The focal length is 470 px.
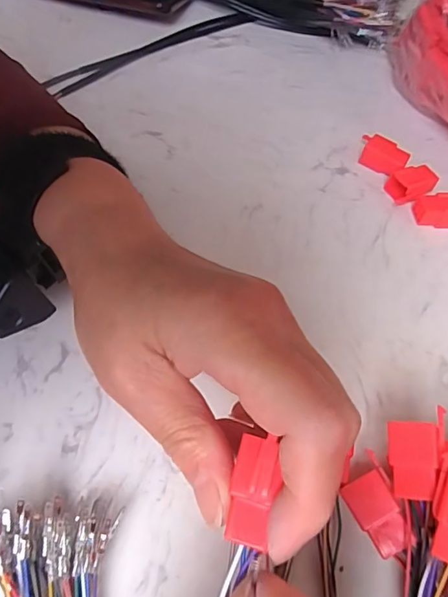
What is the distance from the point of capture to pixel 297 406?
0.127 meters

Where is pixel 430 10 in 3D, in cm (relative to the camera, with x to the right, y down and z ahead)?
(15.1, -21.0, 34.1)

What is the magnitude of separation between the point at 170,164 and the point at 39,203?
15.2 centimetres

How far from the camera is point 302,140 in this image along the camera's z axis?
1.169 ft

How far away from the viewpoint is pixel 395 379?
255 millimetres

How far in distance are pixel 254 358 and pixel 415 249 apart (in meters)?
0.215

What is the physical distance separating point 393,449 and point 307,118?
10.62 inches

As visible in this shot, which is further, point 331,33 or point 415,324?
point 331,33

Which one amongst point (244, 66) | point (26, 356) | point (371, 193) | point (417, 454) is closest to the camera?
point (417, 454)

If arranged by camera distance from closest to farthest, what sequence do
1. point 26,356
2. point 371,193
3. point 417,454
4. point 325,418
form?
point 325,418 → point 417,454 → point 26,356 → point 371,193

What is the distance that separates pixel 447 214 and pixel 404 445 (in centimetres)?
17.4

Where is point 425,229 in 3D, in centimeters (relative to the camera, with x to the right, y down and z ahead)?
(13.5, -4.7, 32.1)

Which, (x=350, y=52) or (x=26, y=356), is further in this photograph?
(x=350, y=52)

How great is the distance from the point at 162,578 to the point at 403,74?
0.400 metres

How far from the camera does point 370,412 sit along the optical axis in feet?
0.805

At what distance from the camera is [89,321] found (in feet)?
0.543

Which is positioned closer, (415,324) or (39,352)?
(39,352)

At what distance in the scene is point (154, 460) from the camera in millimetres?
221

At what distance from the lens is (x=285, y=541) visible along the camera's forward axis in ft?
0.434

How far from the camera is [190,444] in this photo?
0.152m

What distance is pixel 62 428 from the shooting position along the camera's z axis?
22.3 centimetres

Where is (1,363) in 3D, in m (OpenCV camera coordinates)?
(-0.114, 0.033, 0.239)

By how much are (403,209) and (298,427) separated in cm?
24.7
